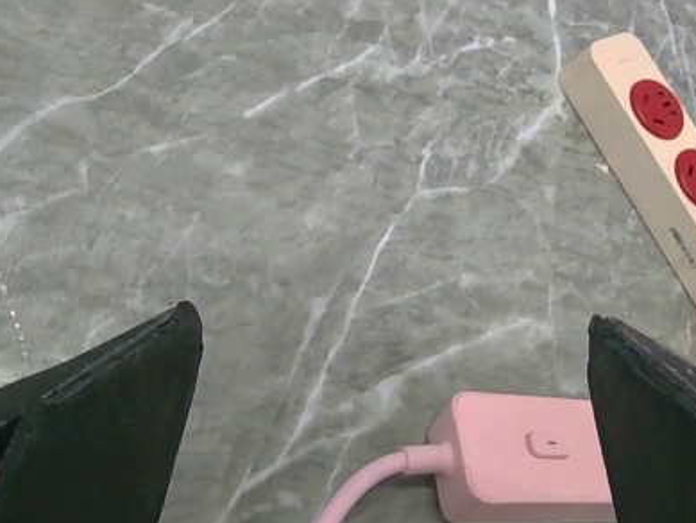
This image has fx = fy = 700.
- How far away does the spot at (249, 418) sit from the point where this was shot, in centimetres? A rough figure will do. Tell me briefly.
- From the viewpoint of this photo, the spot at (249, 418) is 26 centimetres away.
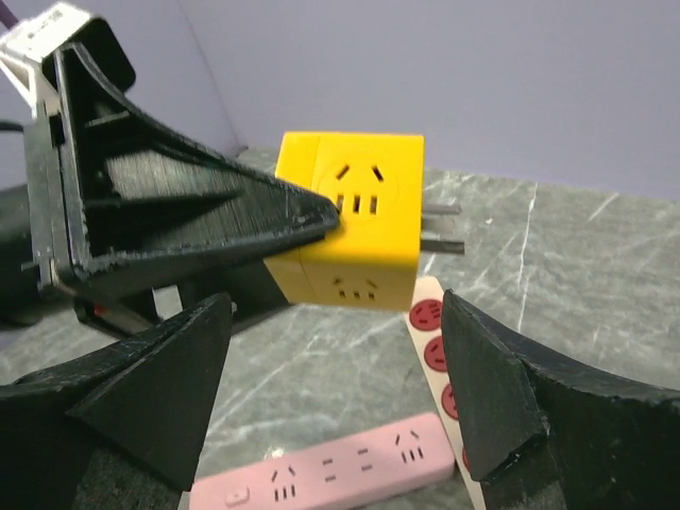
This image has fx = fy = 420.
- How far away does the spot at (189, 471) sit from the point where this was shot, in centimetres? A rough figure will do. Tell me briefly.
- From the viewpoint of this photo, the spot at (189, 471) is 11 centimetres away.
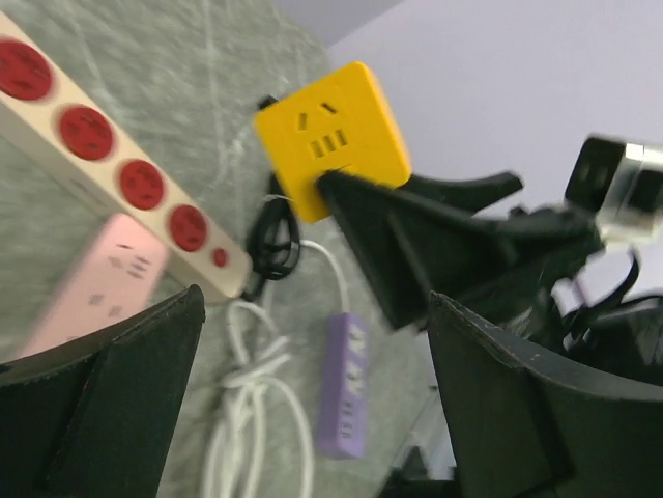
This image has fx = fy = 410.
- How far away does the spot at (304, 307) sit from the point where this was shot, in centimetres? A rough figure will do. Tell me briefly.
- From the viewpoint of this photo, the spot at (304, 307) is 47 centimetres away.
